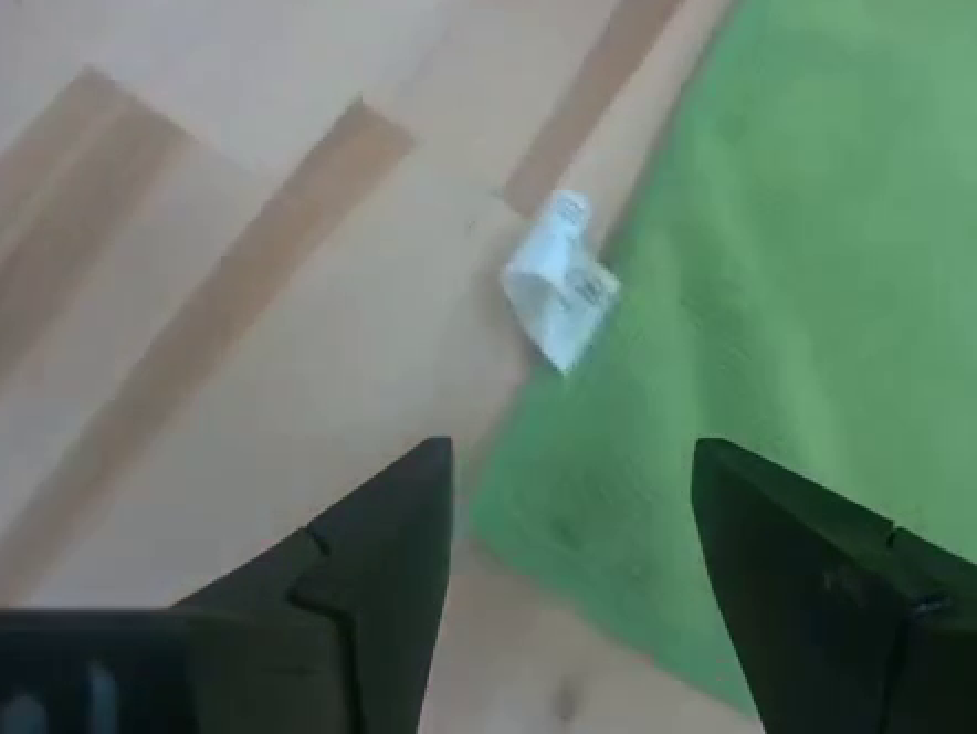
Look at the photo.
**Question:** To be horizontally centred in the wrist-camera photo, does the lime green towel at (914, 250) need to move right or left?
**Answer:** Left.

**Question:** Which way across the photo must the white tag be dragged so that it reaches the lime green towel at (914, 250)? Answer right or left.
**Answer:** Right.

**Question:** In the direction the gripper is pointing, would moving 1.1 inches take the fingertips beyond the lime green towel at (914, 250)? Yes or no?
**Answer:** No.

